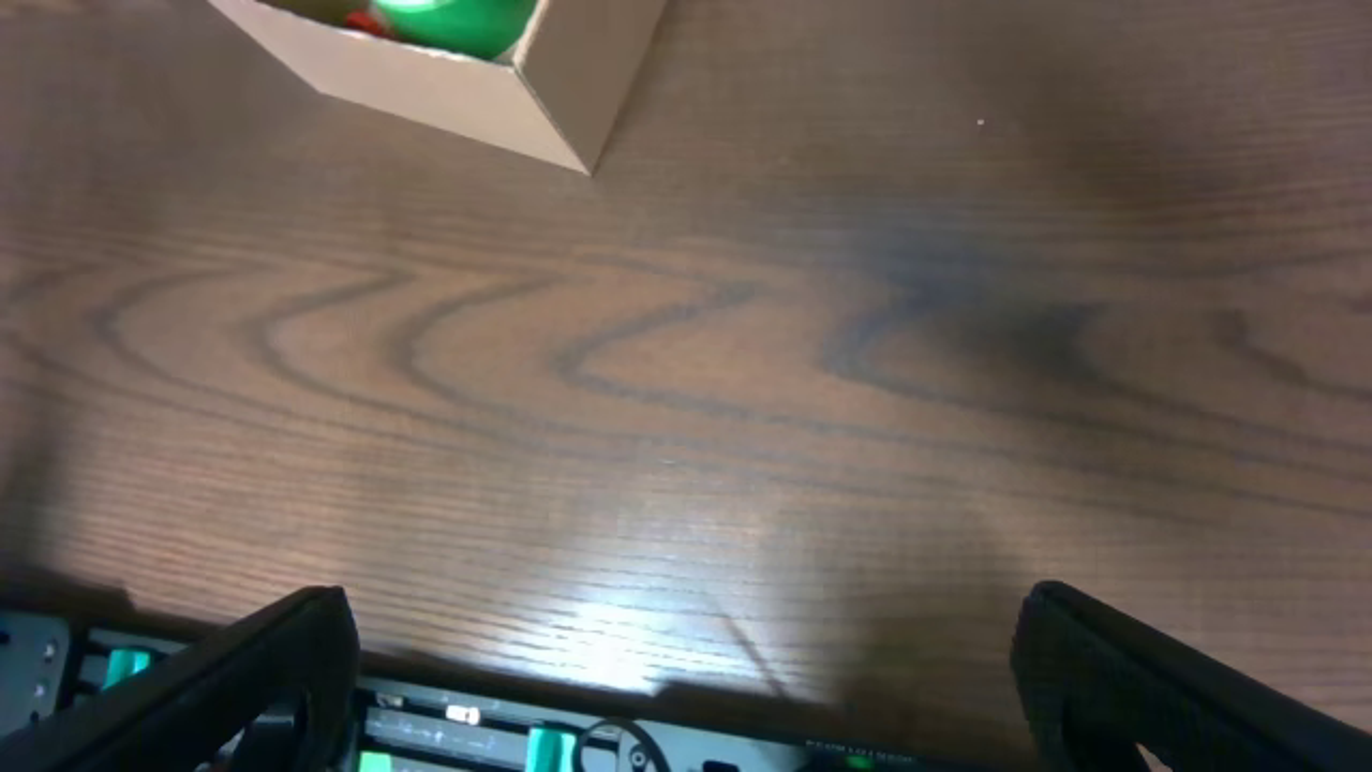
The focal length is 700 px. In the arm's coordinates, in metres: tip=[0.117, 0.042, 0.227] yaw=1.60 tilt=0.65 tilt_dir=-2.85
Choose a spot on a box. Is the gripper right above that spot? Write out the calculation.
Box: at (530, 106)
Where the gripper would land: (777, 556)
Error right in the image ≈ -0.104 m
Error up in the image ≈ 0.199 m
Image right, in the arm's axes = (cos(yaw), sin(yaw)) = (cos(1.60), sin(1.60)) = (-0.029, 1.000)
Image up, in the arm's axes = (-sin(yaw), cos(yaw)) = (-1.000, -0.029)
Move = error right · image right + error up · image up = -0.104 · (-0.029, 1.000) + 0.199 · (-1.000, -0.029) = (-0.196, -0.110) m
Target = tip + move = (0.117, 0.042) + (-0.196, -0.110) = (-0.079, -0.068) m
Distance to move = √((-0.196)² + (-0.110)²) = 0.225 m
Lined up (within 0.02 m)? 0.225 ≥ 0.02, so no
